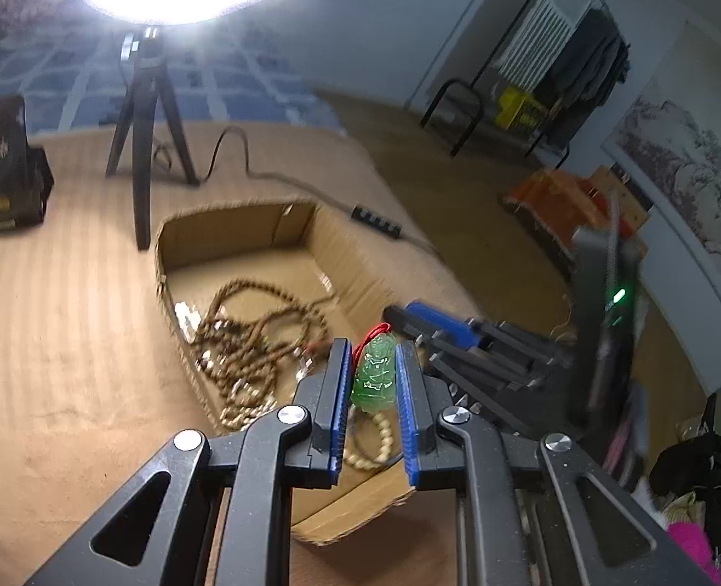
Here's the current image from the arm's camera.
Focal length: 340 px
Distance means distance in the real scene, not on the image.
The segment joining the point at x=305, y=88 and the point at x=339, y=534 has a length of 842 mm.
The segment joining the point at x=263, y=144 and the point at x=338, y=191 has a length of 138 mm.
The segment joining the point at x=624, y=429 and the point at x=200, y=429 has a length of 258 mm.
